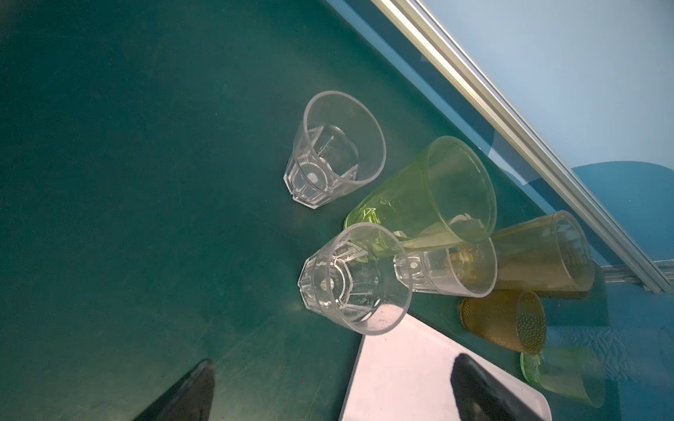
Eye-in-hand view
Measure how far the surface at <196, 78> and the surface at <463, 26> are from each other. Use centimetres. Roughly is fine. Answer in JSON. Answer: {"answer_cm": 37}
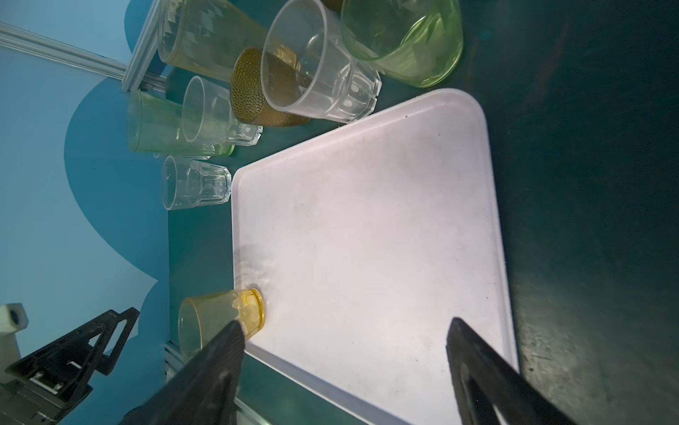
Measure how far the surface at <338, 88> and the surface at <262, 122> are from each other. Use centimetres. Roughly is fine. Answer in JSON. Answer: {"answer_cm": 10}
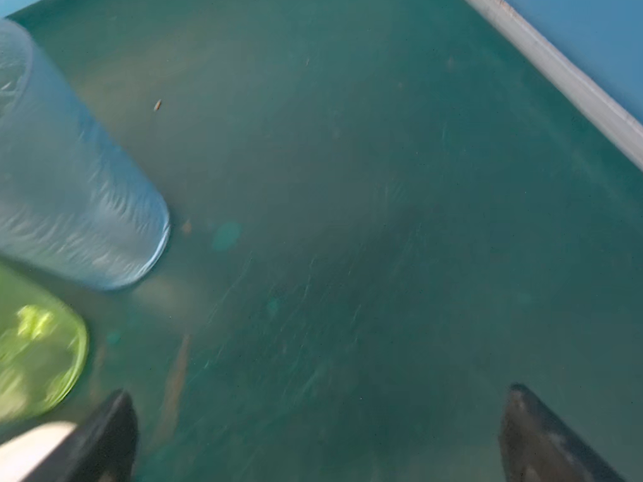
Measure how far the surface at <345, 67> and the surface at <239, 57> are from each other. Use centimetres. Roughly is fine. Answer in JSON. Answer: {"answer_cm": 9}
